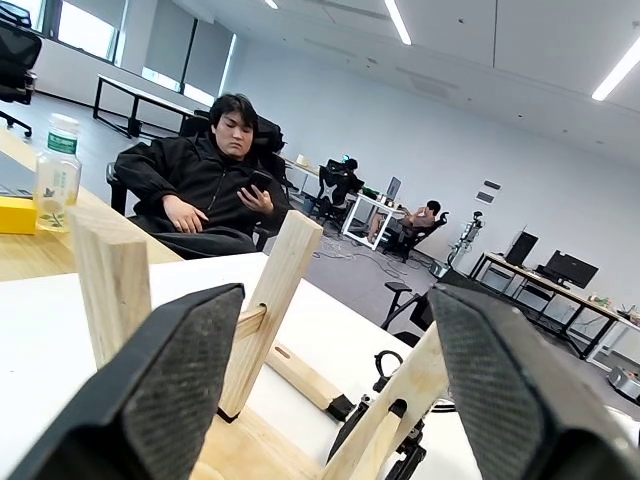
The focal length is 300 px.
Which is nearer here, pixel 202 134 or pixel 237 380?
pixel 237 380

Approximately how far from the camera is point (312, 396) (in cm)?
41.8

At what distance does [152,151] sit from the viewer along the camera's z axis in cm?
115.5

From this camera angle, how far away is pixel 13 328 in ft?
1.095

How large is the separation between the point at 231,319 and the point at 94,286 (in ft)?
0.315

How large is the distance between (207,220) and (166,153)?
32.9cm

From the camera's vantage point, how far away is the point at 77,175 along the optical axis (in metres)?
0.537

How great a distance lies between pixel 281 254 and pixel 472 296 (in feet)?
0.685

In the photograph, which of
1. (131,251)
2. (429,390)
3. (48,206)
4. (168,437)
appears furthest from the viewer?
(48,206)

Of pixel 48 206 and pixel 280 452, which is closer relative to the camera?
pixel 280 452

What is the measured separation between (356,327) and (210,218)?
0.785 meters

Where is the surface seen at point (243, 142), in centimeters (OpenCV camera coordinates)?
(-36.4, -50.8, 126.7)

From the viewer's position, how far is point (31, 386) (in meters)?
0.289

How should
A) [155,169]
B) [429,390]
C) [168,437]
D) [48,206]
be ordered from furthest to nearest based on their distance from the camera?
[155,169] > [48,206] > [429,390] > [168,437]

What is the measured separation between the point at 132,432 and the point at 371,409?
0.675 ft

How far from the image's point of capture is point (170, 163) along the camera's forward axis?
46.51 inches

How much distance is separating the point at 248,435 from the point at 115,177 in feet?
3.621

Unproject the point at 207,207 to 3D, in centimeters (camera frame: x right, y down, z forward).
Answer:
(-47.9, -22.0, 117.8)

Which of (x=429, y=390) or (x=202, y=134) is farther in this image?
(x=202, y=134)

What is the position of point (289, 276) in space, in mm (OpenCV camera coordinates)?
(-37, 11, 270)

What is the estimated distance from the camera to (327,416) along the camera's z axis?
41.0 cm

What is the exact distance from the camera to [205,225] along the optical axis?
1145mm

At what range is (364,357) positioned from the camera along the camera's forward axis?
0.574 meters
